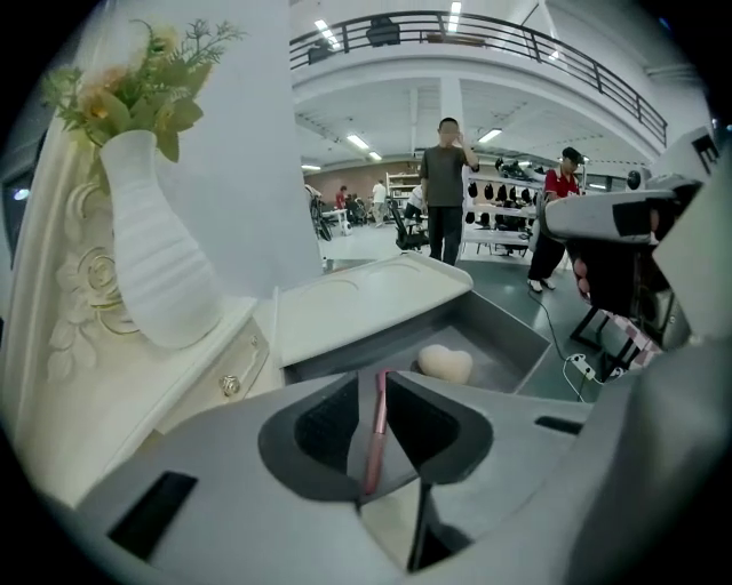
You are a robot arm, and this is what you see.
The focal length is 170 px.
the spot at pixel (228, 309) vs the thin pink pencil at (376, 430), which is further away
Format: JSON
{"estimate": "spot at pixel (228, 309)"}
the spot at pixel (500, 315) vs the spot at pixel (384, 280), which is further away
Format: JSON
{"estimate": "spot at pixel (384, 280)"}
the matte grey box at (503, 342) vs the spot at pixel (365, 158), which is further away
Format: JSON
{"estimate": "spot at pixel (365, 158)"}
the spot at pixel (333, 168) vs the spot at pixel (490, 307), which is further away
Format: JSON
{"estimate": "spot at pixel (333, 168)"}
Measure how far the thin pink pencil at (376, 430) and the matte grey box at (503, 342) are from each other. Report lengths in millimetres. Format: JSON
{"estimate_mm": 170}
